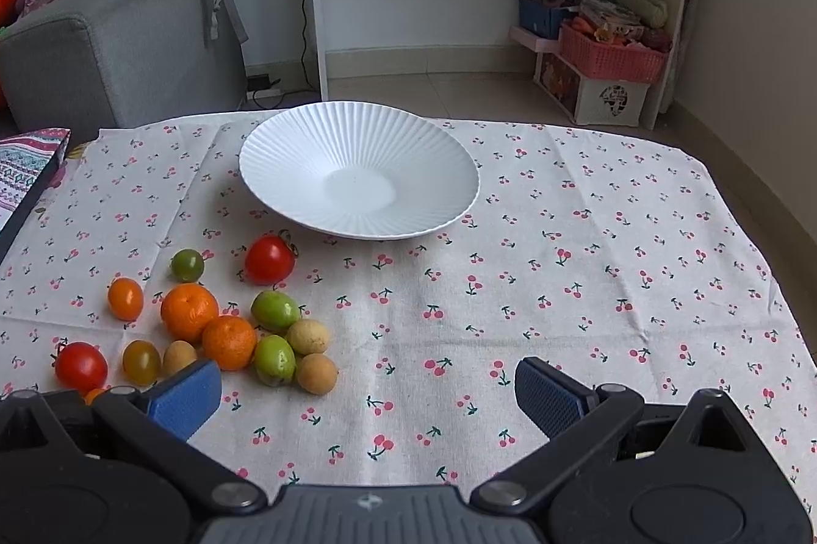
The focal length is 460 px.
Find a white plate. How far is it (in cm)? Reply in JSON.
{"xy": [304, 147], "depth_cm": 42.6}
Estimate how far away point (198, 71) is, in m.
0.813
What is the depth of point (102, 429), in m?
0.074
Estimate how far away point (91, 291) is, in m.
0.343
